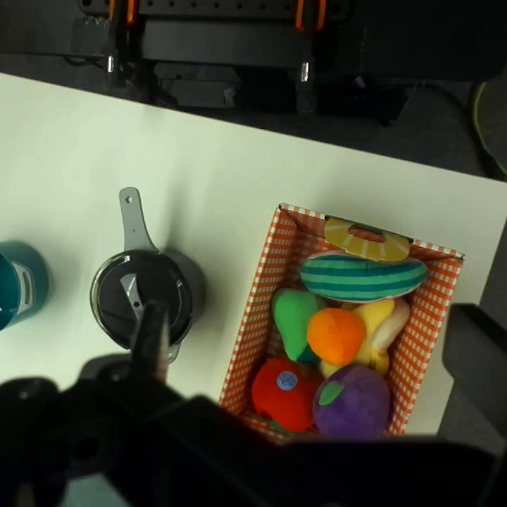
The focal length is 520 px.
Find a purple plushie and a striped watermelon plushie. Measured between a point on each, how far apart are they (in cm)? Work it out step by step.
Purple plushie: at (355, 408), depth ≈ 48.9 cm
Striped watermelon plushie: at (363, 277), depth ≈ 47.9 cm
Difference across the image ≈ 12.5 cm
Depth difference = 48.9 - 47.9 = 1.0 cm
Distance = sqrt(difference across the image^2 + depth difference^2) = sqrt(12.5^2 + 1.0^2) = 12.5 cm
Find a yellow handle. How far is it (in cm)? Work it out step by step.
Position in the image: (344, 236)
Edges: (323, 230), (408, 254)
Span in pixels = sqrt((408 - 323)^2 + (254 - 230)^2) = 88 px
Real span ≈ 7.7 cm
Distance = focal length * real span / span in pixels = 520 * 7.7 / 88 = 45.5 cm
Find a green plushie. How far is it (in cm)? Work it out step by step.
Position in the image: (292, 321)
Edges: (290, 360), (300, 290)
Span in pixels = sqrt((300 - 290)^2 + (360 - 290)^2) = 71 px
Real span ≈ 7.6 cm
Distance = focal length * real span / span in pixels = 520 * 7.6 / 71 = 55.7 cm
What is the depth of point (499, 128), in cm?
127.5
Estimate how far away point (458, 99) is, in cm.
130.2
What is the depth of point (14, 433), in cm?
9.5
